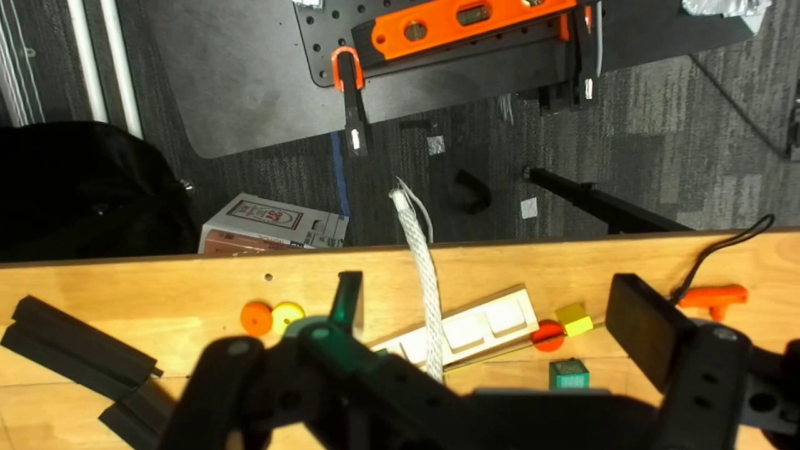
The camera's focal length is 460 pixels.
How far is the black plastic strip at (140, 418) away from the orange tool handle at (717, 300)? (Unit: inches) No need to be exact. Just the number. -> 26
